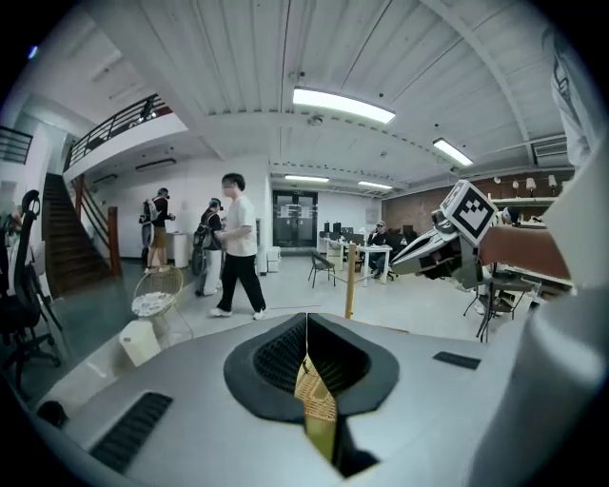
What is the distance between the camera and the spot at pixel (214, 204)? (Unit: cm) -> 206.9 cm
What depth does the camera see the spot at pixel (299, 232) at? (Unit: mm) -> 5370 mm
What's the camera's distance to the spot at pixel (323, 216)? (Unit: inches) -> 204.6 in
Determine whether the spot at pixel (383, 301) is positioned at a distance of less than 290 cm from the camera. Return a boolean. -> True
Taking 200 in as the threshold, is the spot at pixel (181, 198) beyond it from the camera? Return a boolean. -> False
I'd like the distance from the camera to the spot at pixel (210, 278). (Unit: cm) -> 203.0 cm
